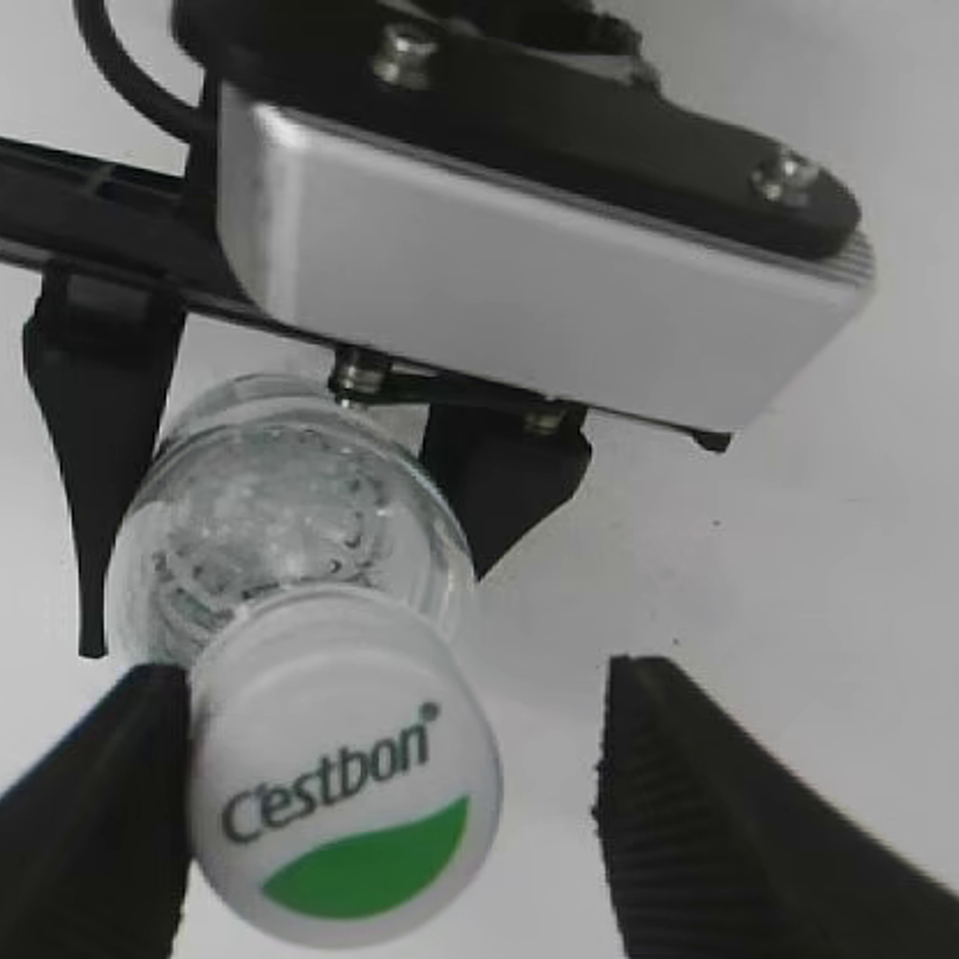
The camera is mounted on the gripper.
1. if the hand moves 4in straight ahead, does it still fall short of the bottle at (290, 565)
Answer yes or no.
no
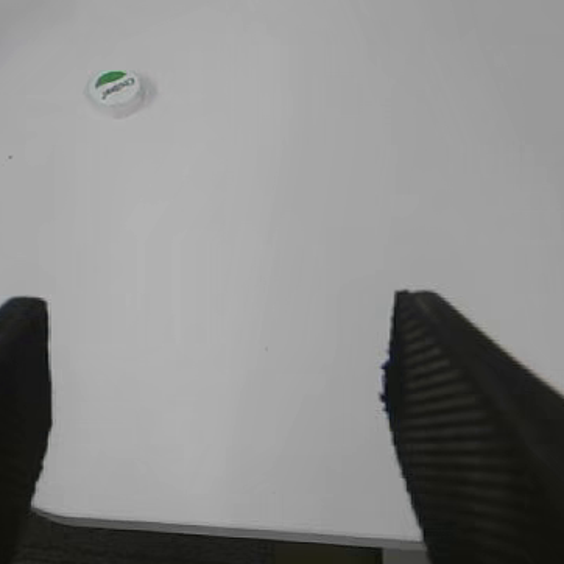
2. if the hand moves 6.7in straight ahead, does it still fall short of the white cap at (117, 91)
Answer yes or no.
yes
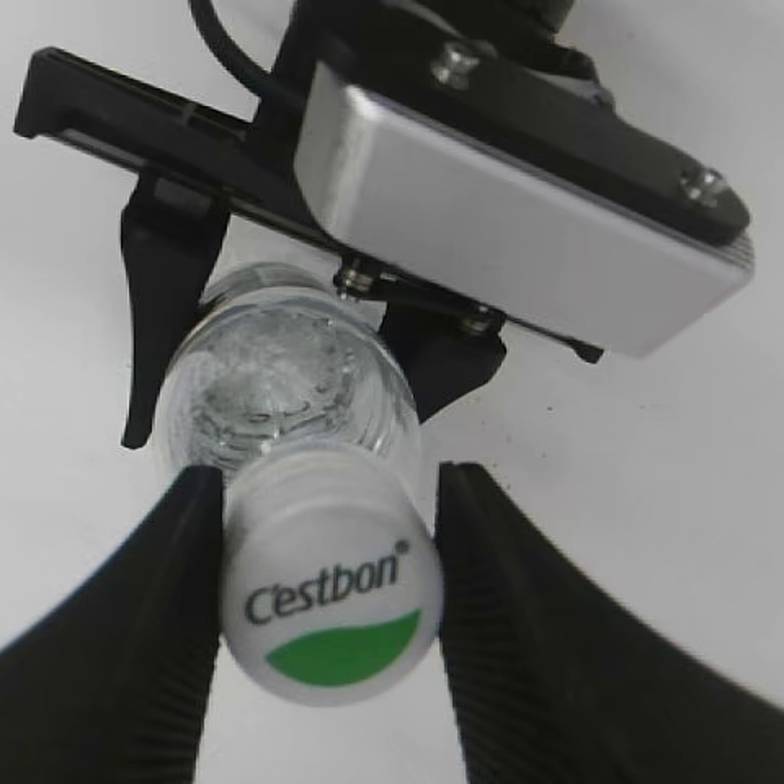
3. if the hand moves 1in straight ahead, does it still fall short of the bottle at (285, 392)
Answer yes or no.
yes
